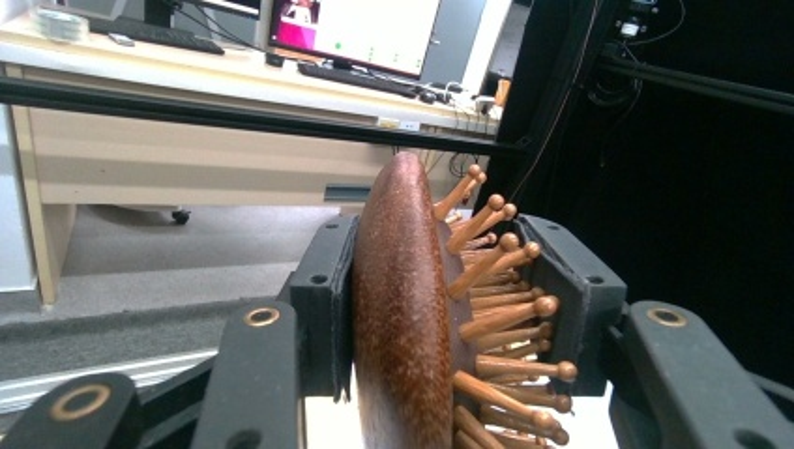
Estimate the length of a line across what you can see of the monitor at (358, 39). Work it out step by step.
Actual size ≈ 60.4 cm
Edge pixels: (270, 39), (429, 39)
Size in the image = 429 − 270 = 159 px
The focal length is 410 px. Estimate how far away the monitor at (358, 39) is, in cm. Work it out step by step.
Distance = focal length × actual size ÷ size in the image = 410 × 60.4 ÷ 159 = 155.7 cm
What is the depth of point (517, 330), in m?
0.09
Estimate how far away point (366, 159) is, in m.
1.44
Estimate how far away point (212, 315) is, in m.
1.29
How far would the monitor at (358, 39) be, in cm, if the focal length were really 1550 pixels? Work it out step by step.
Distance = focal length × actual size ÷ size in the image = 1550 × 60.4 ÷ 159 = 588.8 cm
